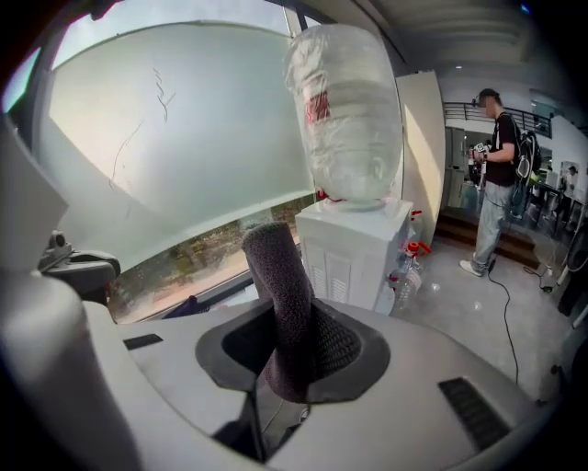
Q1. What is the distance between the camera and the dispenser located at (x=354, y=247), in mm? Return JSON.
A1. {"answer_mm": 298}

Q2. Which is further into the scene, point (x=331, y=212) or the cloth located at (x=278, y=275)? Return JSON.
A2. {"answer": "point (x=331, y=212)"}

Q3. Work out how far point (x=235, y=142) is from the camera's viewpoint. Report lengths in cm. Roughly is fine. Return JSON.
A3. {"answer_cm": 62}

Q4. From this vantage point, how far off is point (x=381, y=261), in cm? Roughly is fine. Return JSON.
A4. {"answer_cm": 26}

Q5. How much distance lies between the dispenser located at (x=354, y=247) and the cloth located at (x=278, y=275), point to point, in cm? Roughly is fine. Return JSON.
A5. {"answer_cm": 25}

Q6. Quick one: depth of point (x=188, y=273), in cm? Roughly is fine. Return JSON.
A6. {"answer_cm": 72}

